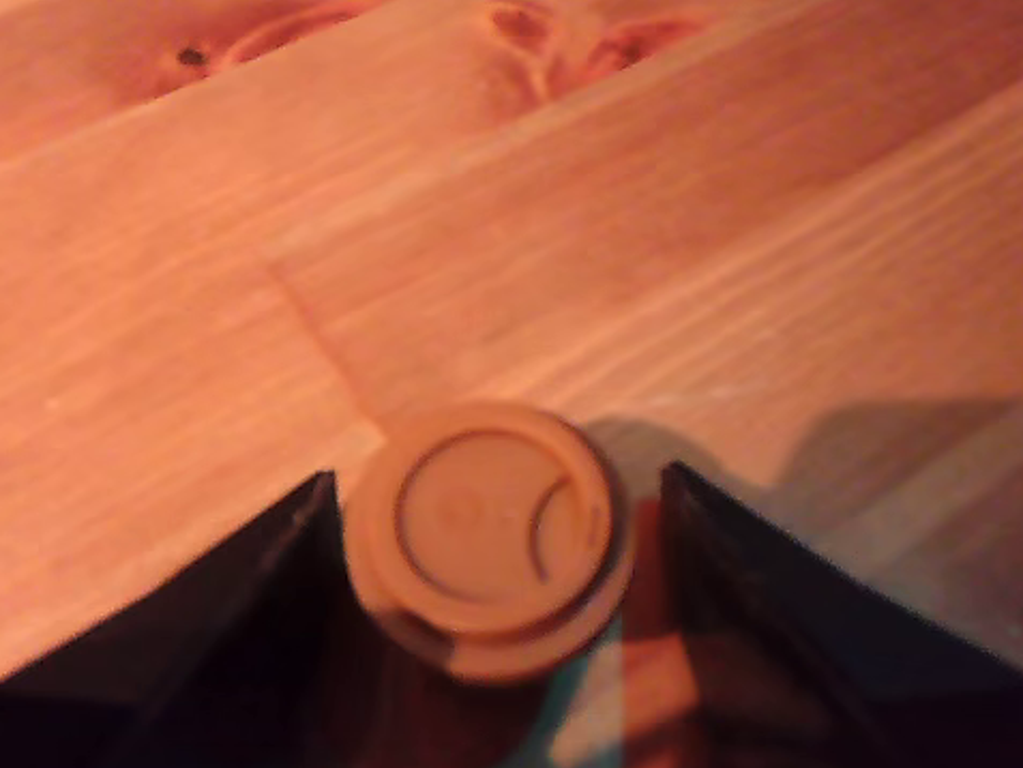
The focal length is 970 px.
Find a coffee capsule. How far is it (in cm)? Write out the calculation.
Location: (492, 539)
Edge pixels: (345, 562), (628, 527)
Size in pixels = √((628 - 345)² + (562 - 527)²) = 285 px
Actual size ≈ 3.1 cm
Distance from the camera = focal length · actual size / size in pixels = 970 · 3.1 / 285 = 10.6 cm
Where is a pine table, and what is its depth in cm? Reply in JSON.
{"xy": [408, 84], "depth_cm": 19.3}
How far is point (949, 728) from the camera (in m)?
0.06
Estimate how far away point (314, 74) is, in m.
0.20
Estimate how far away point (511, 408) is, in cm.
11.0
